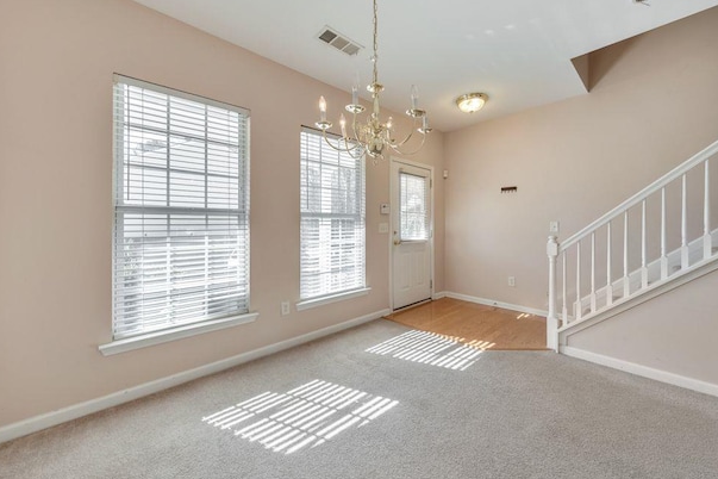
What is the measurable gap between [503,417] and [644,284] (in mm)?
1605

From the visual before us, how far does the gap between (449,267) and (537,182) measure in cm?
178

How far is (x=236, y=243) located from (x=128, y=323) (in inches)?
36.2

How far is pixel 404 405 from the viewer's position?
2.03 metres

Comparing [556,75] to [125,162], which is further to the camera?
[556,75]

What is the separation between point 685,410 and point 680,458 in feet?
1.91

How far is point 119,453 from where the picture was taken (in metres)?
1.65

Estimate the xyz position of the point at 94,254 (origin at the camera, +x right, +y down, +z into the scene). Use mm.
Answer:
(-1704, 93, 2007)

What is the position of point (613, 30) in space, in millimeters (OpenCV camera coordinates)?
(2036, -1670, 2350)

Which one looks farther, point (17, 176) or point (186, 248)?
point (186, 248)

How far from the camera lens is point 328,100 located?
3.23 m

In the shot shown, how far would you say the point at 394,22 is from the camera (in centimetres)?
227

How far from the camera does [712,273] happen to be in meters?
2.06

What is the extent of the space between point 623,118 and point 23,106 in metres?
5.06

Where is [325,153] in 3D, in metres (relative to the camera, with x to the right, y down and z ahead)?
(-0.35, -0.94, 3.27)

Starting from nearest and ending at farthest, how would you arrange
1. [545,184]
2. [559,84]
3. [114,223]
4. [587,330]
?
[114,223] → [587,330] → [559,84] → [545,184]

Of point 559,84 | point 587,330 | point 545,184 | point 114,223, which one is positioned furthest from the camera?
point 545,184

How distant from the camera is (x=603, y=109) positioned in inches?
132

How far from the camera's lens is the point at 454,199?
4795mm

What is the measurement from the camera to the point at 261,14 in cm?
223

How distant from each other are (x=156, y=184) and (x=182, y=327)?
3.55ft

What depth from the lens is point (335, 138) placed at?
3.37 metres

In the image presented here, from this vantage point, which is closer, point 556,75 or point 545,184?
point 556,75
